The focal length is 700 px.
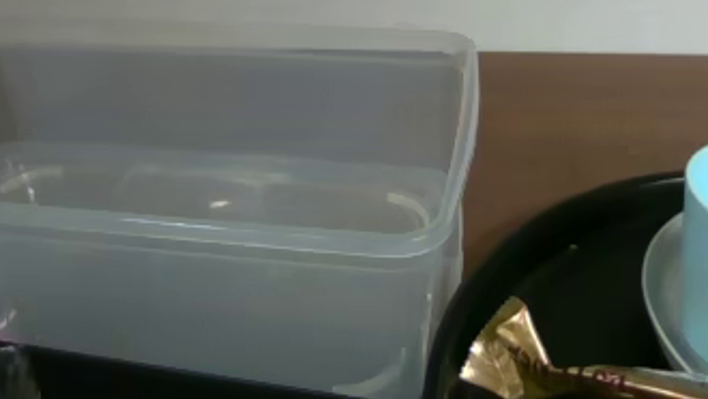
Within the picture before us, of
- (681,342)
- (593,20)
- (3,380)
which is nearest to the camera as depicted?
(3,380)

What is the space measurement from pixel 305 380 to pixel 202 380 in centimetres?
4.5

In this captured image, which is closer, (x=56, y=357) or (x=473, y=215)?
(x=56, y=357)

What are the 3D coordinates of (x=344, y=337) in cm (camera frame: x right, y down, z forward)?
(-0.3, 5.3, 27.4)

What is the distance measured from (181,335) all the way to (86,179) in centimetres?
21.4

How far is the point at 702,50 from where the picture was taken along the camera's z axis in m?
0.584

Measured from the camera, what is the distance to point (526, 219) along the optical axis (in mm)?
411

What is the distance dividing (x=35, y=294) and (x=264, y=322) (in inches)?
3.92

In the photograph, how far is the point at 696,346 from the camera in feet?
0.992

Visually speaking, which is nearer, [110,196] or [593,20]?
[110,196]

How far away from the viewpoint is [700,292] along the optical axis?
11.18 inches

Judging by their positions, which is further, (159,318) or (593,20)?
(593,20)

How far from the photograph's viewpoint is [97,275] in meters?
0.273

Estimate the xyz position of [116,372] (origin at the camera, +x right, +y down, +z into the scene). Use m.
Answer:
(-0.092, 0.067, 0.282)

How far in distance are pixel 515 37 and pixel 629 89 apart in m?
0.112

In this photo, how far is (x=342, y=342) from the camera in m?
0.277

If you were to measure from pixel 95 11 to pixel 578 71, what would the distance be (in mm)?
439

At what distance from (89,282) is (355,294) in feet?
0.347

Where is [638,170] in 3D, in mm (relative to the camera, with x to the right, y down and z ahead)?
(186, -19, 447)

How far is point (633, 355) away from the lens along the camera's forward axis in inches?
12.63

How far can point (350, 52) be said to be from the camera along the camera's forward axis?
0.386m

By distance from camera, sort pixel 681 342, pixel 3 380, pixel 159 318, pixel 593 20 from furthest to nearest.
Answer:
pixel 593 20 > pixel 681 342 > pixel 159 318 > pixel 3 380

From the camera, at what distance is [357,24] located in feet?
2.016
